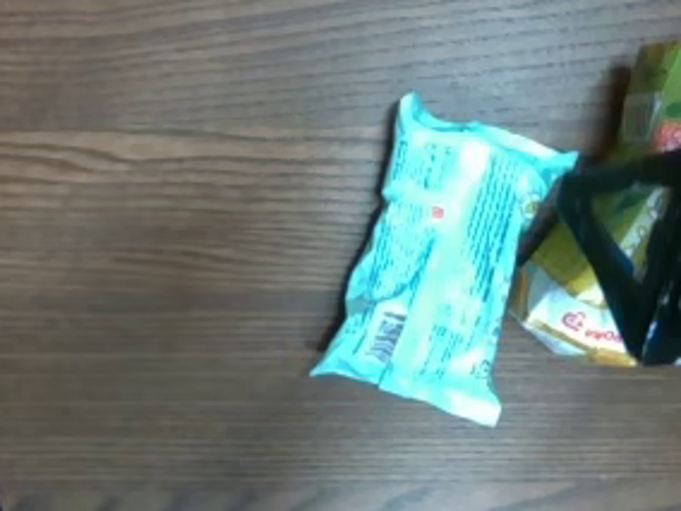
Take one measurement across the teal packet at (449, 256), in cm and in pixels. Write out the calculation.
Physical span ≈ 12.0 cm
Edges: (405, 395), (491, 128)
Apparent span = √((491 - 405)² + (395 - 128)²) = 281 px
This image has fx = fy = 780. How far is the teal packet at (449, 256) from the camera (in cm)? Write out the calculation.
Depth = focal length × physical span / apparent span = 780 × 12.0 / 281 = 33.3 cm
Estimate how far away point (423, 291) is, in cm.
32.9
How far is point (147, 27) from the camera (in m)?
0.341
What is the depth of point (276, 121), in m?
0.347
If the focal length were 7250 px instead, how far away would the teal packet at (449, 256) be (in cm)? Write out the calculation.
Depth = focal length × physical span / apparent span = 7250 × 12.0 / 281 = 309.6 cm
